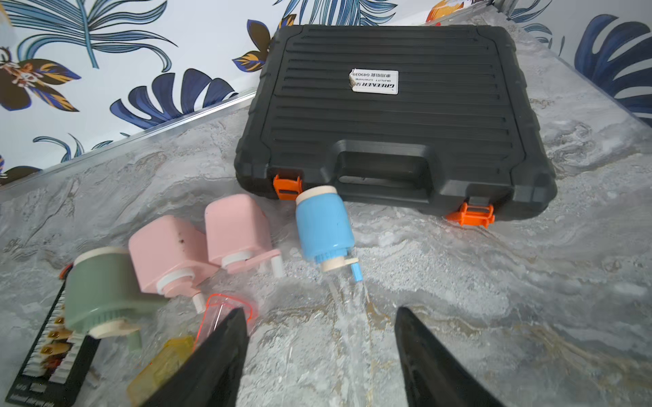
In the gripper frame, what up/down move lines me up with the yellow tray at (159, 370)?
down 19.1 centimetres
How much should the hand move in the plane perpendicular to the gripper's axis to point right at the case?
right 8.3 centimetres, up 3.9 centimetres
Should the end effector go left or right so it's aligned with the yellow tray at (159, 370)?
left
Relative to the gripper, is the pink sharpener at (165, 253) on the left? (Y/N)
Y
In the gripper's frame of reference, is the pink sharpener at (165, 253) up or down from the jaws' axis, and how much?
down 7.2 centimetres
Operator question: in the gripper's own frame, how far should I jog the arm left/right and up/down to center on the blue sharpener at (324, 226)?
right 0.3 centimetres, down 4.4 centimetres
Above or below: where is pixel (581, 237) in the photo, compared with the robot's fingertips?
above
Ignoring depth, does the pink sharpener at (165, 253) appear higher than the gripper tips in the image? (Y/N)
Y
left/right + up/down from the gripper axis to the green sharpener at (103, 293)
left 21.5 centimetres, down 9.6 centimetres
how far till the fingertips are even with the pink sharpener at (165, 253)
12.2 centimetres
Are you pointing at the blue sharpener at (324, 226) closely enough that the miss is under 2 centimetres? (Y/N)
N
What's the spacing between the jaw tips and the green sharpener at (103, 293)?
25.4 centimetres
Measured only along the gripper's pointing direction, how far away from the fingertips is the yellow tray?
8.0 centimetres
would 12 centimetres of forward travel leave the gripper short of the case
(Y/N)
Y
